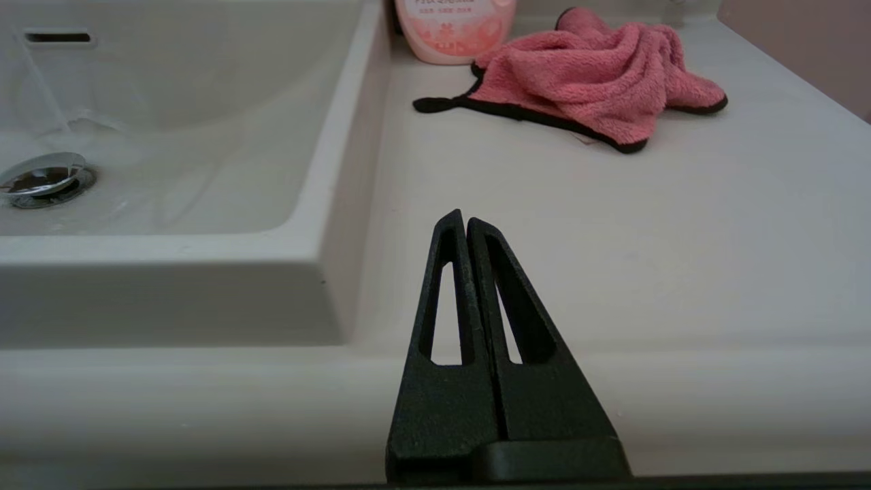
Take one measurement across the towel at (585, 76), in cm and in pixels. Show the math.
Actual size ≈ 19.7 cm
Edges: (482, 56), (726, 105)
Size in the image = √((726 − 482)² + (105 − 56)²) = 249 px
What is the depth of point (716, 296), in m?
0.214
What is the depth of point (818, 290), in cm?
21.5
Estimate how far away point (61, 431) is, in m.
0.173
